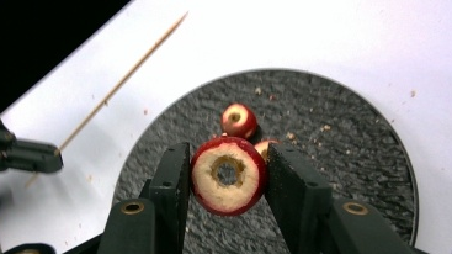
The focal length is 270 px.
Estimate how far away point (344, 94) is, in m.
0.19
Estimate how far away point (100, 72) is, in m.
0.39
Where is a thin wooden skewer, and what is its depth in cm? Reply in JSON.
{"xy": [169, 32], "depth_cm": 37.4}
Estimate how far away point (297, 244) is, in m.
0.08
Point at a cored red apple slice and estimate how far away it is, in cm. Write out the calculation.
Pixel: (227, 200)
Endpoints: (229, 136), (229, 215)
Size in pixels = 215 - 136 = 79 px
True size ≈ 2.6 cm
Distance = focal length * true size / size in pixels = 270 * 2.6 / 79 = 8.9 cm
